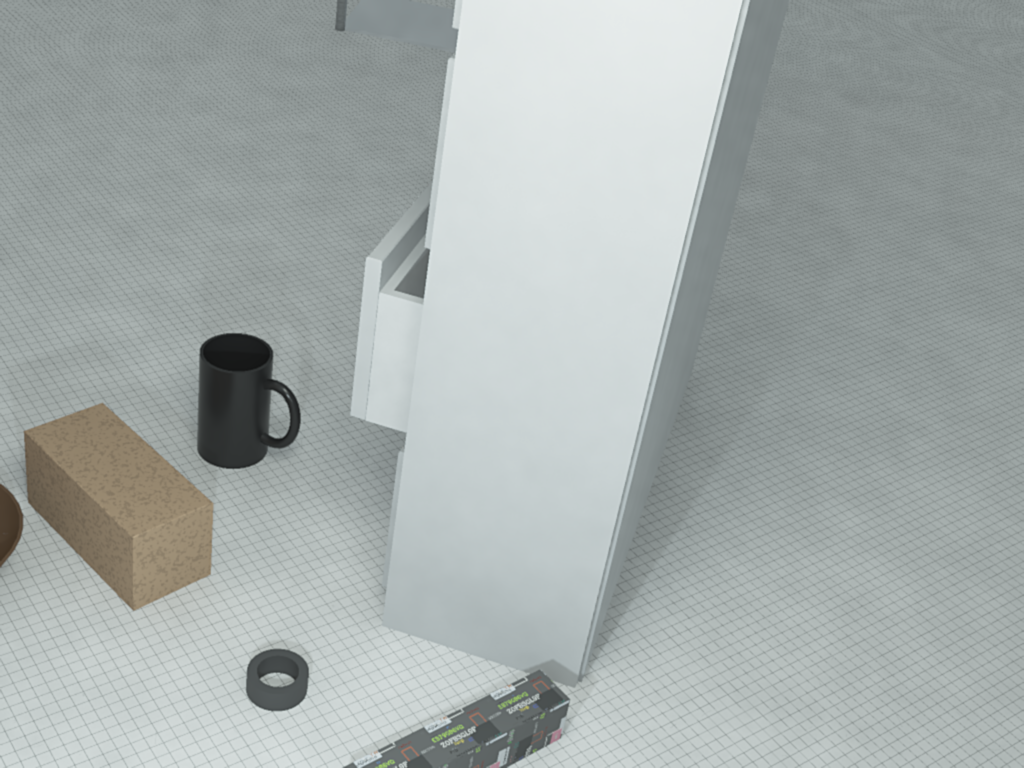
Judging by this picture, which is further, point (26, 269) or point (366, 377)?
point (26, 269)

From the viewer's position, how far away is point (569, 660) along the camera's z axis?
1119 mm

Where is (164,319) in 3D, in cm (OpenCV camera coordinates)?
(-36.4, -6.8, 148.1)

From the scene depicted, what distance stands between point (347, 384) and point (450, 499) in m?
0.393

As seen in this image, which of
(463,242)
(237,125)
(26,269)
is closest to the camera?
(463,242)

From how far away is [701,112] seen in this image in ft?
2.811

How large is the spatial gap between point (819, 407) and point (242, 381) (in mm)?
636

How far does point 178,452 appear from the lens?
1.304m

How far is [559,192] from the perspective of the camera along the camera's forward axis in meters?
0.911

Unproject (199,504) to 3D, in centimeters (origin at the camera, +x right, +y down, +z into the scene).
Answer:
(-25.0, 9.6, 112.9)

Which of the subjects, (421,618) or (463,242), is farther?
(421,618)

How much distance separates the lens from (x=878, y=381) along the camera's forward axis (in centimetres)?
158.8

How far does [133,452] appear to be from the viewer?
1170mm

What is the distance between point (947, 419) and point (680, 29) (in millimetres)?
840

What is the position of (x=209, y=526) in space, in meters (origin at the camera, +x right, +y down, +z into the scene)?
(-0.245, 0.115, 1.145)

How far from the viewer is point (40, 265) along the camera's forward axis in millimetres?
1532

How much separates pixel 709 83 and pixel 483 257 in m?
0.198

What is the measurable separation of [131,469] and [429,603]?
267 millimetres

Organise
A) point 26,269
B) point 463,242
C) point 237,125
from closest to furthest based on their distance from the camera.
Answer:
1. point 463,242
2. point 26,269
3. point 237,125

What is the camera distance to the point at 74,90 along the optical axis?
74.92 inches

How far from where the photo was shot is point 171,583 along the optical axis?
3.762 feet

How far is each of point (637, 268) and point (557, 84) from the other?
0.433 ft
